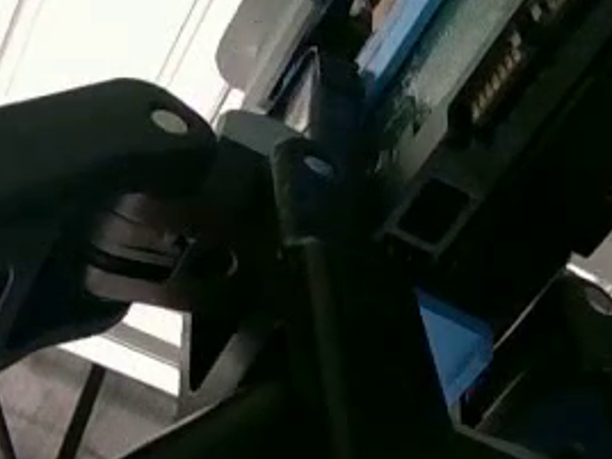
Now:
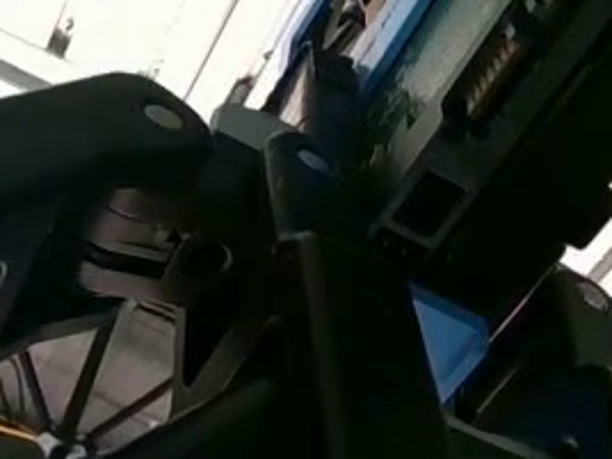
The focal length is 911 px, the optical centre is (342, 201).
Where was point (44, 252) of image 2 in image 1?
on the gripper
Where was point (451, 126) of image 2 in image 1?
moved
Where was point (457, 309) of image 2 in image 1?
moved
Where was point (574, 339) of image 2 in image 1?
on the gripper
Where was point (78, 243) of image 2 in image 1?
on the gripper
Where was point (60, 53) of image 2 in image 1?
out of view
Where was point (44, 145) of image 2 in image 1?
on the gripper
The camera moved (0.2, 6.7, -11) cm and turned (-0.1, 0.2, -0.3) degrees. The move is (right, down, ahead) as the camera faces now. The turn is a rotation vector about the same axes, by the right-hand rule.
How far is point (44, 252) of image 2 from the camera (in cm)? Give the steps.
Same point in image 1: it moves with the camera, so can't triangulate
Estimated depth ≈ 9.9 cm
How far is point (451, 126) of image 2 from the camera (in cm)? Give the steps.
Same point in image 1: it moved, so can't triangulate
Estimated depth ≈ 11.1 cm
